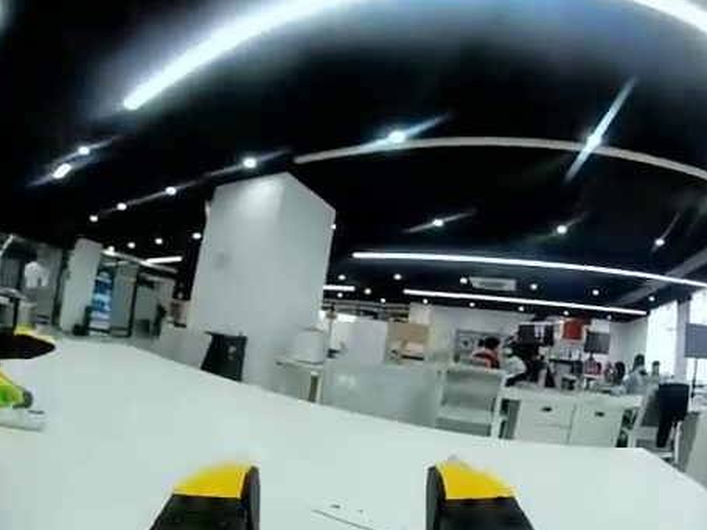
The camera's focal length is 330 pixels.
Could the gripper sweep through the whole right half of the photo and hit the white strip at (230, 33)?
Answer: no
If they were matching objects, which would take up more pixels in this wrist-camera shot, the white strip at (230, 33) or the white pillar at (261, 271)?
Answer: the white strip
